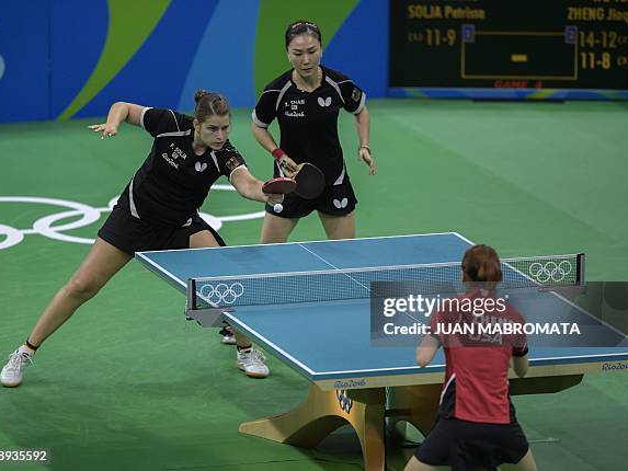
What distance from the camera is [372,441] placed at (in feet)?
40.7

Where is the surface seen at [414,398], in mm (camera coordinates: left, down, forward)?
(-494, 797, 12649)

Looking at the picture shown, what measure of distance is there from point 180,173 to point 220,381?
1.51 metres

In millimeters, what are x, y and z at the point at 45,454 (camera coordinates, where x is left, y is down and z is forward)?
(1362, 1109, 13097)

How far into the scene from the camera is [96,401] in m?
14.6

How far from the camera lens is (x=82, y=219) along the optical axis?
22281 mm

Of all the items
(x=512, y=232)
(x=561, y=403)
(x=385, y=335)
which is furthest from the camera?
(x=512, y=232)

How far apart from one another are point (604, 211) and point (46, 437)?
1038 centimetres

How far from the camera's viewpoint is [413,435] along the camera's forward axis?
45.3 feet

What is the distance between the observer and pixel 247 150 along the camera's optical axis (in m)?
27.1

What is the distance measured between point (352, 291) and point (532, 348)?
1.70m

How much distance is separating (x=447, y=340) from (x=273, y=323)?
1.88 m

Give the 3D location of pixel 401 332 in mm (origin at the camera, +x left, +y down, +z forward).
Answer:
(-401, 443, 11802)

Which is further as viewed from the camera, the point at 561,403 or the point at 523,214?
the point at 523,214

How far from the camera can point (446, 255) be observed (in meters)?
14.1

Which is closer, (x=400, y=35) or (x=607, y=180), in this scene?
(x=607, y=180)

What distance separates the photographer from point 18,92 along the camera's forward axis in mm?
28919

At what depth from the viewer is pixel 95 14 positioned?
28992mm

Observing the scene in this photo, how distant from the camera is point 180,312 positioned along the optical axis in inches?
694

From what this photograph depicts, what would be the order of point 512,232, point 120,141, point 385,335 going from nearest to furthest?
1. point 385,335
2. point 512,232
3. point 120,141

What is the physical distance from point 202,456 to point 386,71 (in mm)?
19857

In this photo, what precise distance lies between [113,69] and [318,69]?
13687 mm

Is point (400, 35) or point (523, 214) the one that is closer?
point (523, 214)
